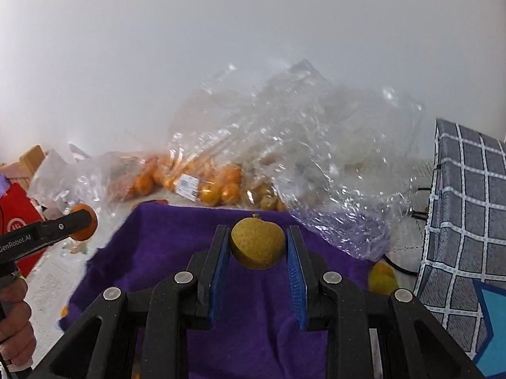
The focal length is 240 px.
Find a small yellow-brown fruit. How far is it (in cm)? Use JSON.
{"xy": [258, 241], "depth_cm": 10.7}
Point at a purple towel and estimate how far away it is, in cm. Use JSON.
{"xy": [256, 359], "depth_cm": 16.8}
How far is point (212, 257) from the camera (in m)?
0.090
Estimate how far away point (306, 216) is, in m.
0.262
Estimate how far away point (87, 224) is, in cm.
18.9
